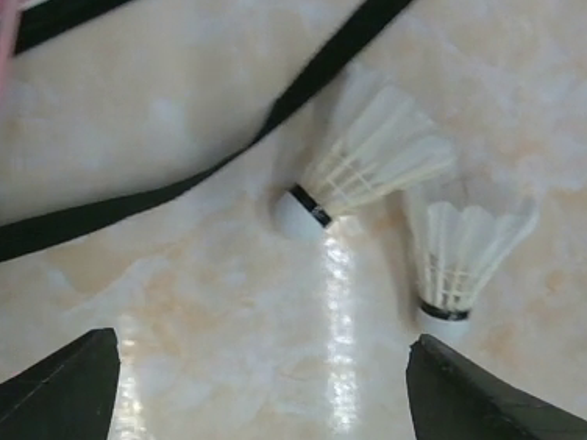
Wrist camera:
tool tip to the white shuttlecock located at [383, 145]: 6 in
